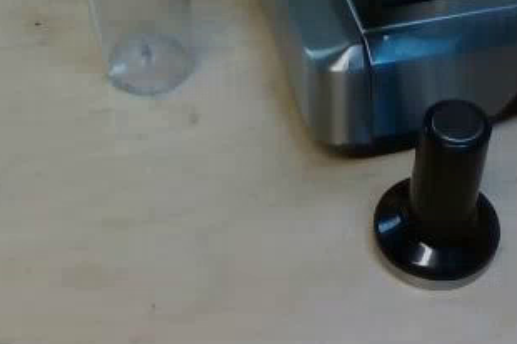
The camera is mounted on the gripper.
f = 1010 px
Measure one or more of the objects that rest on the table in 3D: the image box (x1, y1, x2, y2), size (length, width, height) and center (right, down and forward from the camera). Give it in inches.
black coffee tamper: [374, 100, 500, 291], [1.9, 1.4, 2.8], [2.7, 0.4, 14.5] in

